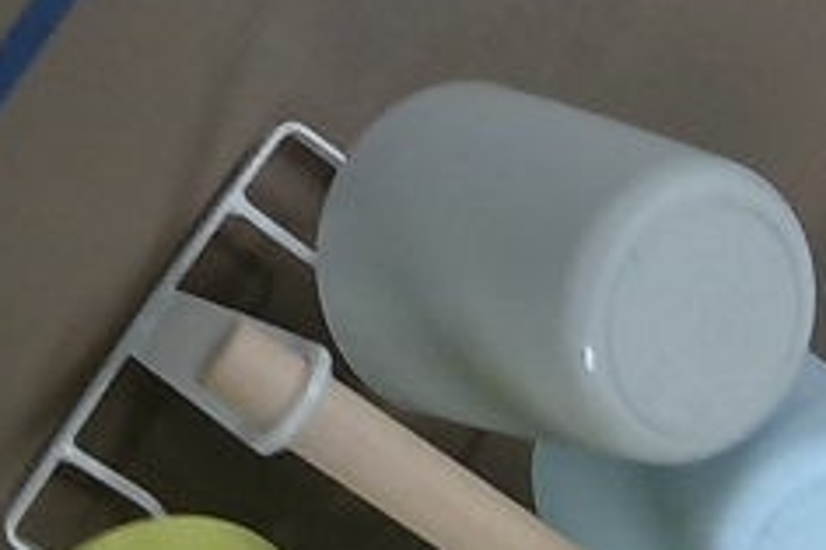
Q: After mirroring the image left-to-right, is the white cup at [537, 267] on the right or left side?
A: left
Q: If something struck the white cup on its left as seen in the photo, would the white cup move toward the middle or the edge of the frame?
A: the edge
